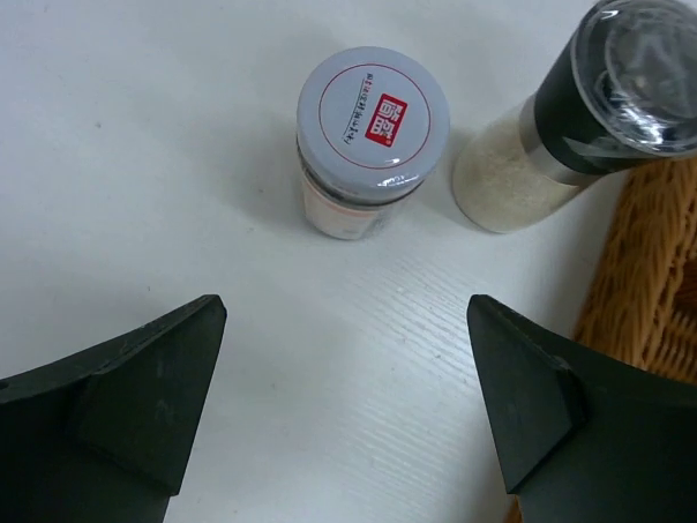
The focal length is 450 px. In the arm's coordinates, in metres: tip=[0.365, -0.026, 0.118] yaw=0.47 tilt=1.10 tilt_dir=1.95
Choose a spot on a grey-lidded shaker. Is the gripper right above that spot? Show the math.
Grey-lidded shaker: at (597, 99)
Spot straight below the gripper: (316, 324)
Error right in the picture ≈ 0.081 m
Error up in the picture ≈ 0.067 m
Picture right, in the arm's axes = (cos(yaw), sin(yaw)) = (cos(0.47), sin(0.47)) = (0.892, 0.453)
Picture up, in the arm's axes = (-sin(yaw), cos(yaw)) = (-0.453, 0.892)
Move = error right × picture right + error up × picture up = 0.081 × (0.892, 0.453) + 0.067 × (-0.453, 0.892) = (0.042, 0.096) m
New position = tip + move = (0.365, -0.026) + (0.042, 0.096) = (0.407, 0.070) m
Length of the move = √(0.042² + 0.096²) = 0.105 m
Lined up (within 0.02 m)? 0.105 ≥ 0.02, so no
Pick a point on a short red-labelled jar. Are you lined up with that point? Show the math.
Short red-labelled jar: at (367, 134)
Spot straight below the gripper: (316, 324)
Error right in the picture ≈ 0.010 m
Error up in the picture ≈ 0.068 m
Picture right, in the arm's axes = (cos(yaw), sin(yaw)) = (cos(0.47), sin(0.47)) = (0.892, 0.453)
Picture up, in the arm's axes = (-sin(yaw), cos(yaw)) = (-0.453, 0.892)
Move = error right × picture right + error up × picture up = 0.010 × (0.892, 0.453) + 0.068 × (-0.453, 0.892) = (-0.022, 0.065) m
New position = tip + move = (0.365, -0.026) + (-0.022, 0.065) = (0.343, 0.039) m
Length of the move = √((-0.022)² + 0.065²) = 0.069 m
Lined up (within 0.02 m)? 0.069 ≥ 0.02, so no
